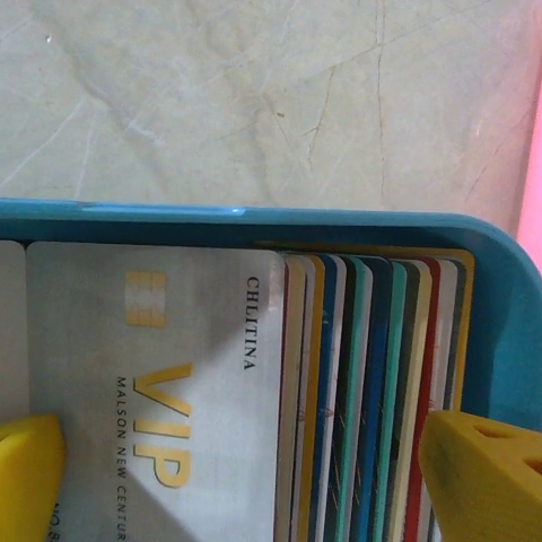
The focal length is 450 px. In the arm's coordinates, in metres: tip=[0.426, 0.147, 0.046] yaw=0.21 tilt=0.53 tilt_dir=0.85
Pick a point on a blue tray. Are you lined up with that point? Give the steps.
Blue tray: at (509, 360)
Spot straight below the gripper: (242, 439)
Offset right in the image ≈ 0.067 m
Offset up in the image ≈ 0.010 m
Image right, in the arm's axes = (cos(yaw), sin(yaw)) = (cos(0.21), sin(0.21)) = (0.978, 0.208)
Image up, in the arm's axes = (-sin(yaw), cos(yaw)) = (-0.208, 0.978)
Move = offset right · image right + offset up · image up = 0.067 · (0.978, 0.208) + 0.010 · (-0.208, 0.978) = (0.063, 0.024) m
New position = tip + move = (0.426, 0.147) + (0.063, 0.024) = (0.489, 0.171) m
Length of the move = √(0.063² + 0.024²) = 0.067 m
Lined up (within 0.02 m)? 0.067 ≥ 0.02, so no
